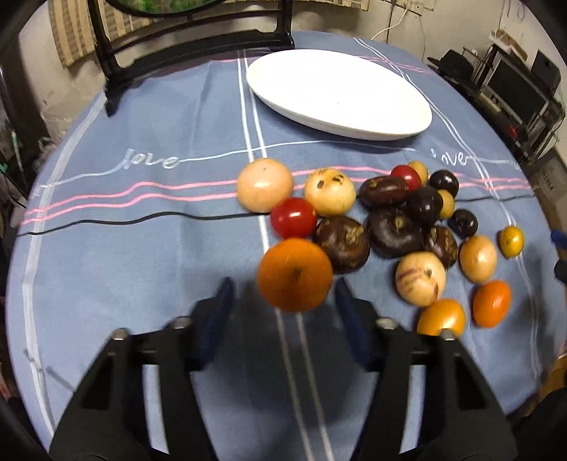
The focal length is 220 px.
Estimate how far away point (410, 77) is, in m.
0.310
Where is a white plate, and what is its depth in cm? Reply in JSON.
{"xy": [337, 93], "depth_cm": 25.8}
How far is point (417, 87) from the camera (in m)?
0.295
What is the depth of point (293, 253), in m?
0.121
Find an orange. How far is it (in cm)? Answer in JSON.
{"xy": [294, 277], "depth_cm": 11.5}
